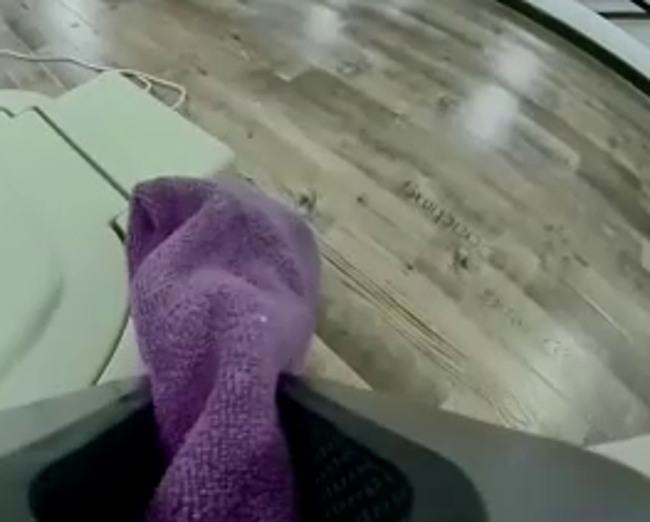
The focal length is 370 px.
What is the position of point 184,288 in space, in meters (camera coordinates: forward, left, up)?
(0.096, 0.037, -0.008)

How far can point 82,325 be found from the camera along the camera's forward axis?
103mm

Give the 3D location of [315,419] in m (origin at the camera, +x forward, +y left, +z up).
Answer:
(0.084, 0.001, -0.036)

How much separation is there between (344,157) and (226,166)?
0.58 m

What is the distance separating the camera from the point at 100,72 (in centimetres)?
69.9

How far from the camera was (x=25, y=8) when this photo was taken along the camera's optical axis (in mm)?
783

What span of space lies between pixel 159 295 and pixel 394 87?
2.916 ft

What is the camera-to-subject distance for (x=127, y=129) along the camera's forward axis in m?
0.15

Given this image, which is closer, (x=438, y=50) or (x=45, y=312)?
(x=45, y=312)

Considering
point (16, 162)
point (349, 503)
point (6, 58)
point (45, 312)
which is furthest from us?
point (6, 58)

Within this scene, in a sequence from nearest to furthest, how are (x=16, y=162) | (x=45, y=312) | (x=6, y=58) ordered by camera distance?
(x=45, y=312), (x=16, y=162), (x=6, y=58)

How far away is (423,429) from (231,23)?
1079mm

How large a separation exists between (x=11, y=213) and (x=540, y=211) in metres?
0.86

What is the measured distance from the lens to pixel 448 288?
623mm

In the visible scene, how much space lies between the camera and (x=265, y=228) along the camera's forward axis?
11.6 cm

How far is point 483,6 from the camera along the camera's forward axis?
123.2 cm

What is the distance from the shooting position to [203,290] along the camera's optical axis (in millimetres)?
97

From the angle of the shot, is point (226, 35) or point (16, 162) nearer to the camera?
point (16, 162)

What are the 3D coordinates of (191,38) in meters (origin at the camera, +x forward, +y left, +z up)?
(0.814, 0.327, 0.578)

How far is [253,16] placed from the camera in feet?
2.99

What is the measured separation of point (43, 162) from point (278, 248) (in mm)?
110

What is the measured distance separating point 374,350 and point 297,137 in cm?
41.8

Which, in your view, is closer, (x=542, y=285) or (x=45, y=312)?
(x=45, y=312)
